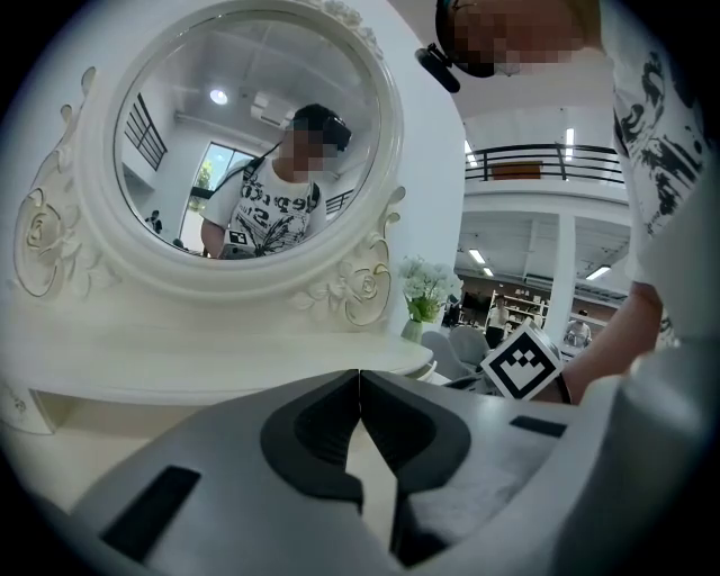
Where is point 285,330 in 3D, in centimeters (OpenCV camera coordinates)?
(-11.6, 6.5, 24.6)

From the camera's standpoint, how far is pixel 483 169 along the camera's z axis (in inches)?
91.92

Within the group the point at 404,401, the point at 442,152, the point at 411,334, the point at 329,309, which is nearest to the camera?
the point at 404,401

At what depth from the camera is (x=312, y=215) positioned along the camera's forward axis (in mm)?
256

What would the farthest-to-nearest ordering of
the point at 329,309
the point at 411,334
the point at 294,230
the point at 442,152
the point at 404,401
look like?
the point at 442,152 → the point at 411,334 → the point at 329,309 → the point at 294,230 → the point at 404,401

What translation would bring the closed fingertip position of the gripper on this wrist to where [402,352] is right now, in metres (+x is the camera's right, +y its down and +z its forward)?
(0.069, 0.066, 0.188)

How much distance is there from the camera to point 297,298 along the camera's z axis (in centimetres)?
24.8

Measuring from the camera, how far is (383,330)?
39.1 cm

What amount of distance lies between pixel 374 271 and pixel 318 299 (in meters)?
0.128

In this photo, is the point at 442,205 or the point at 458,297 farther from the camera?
the point at 442,205

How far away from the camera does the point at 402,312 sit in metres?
0.425

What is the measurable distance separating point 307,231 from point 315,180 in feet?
0.301

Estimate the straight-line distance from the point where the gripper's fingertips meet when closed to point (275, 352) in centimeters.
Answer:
15.7

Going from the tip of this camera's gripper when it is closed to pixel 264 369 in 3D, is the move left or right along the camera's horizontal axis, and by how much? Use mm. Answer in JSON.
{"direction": "left", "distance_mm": 117}

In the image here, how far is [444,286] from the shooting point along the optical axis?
330 millimetres

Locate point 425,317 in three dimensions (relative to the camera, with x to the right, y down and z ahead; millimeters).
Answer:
(155, 71, 386)

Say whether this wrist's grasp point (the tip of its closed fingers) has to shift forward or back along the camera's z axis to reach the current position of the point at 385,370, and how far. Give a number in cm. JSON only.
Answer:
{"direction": "forward", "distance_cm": 11.7}

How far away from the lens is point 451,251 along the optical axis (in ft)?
2.470

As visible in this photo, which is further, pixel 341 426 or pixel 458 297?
pixel 458 297

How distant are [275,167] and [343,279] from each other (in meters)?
0.213

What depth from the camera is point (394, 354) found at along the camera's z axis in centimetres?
28.2

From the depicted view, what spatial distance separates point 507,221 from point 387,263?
340.7 centimetres

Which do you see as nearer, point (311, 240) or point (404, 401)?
point (404, 401)

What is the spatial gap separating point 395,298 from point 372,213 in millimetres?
206

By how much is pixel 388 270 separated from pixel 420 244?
20.8cm

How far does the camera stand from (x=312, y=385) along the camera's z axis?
0.273 ft

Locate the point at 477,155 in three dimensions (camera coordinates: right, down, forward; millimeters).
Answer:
(2265, -2571, 2407)
